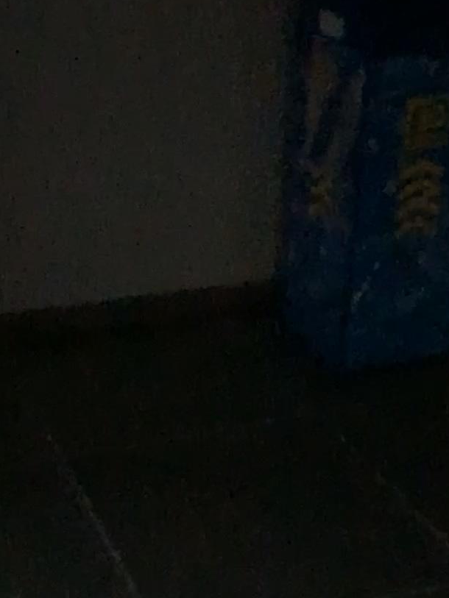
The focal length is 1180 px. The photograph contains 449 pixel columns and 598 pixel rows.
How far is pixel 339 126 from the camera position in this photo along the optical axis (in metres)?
2.94

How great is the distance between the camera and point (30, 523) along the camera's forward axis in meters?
2.51

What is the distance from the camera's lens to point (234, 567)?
240 cm

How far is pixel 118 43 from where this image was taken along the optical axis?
320 cm

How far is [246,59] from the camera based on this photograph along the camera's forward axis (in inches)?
133
